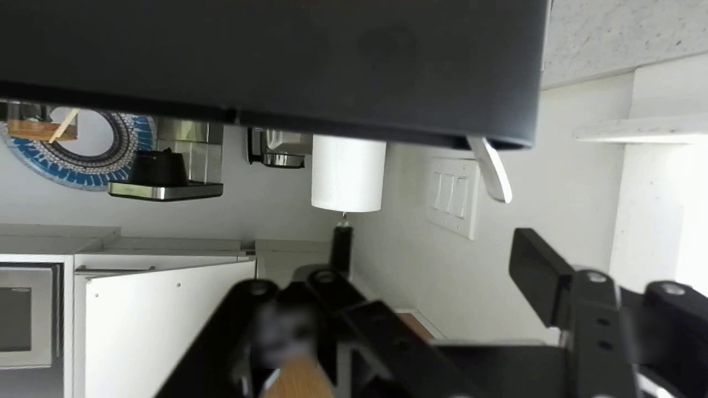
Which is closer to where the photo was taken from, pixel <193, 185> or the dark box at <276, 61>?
It's the dark box at <276, 61>.
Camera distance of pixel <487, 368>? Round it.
The depth is 0.09 m.
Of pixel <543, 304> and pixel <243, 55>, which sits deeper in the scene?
I think pixel <543, 304>.
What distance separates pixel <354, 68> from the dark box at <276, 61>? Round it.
Around 0.02 m, point to point.
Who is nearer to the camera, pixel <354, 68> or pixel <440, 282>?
Pixel <354, 68> is in front.
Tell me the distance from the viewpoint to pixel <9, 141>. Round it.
1.26 m or so.
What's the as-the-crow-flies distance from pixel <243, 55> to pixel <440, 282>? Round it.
My estimate is 0.67 m.
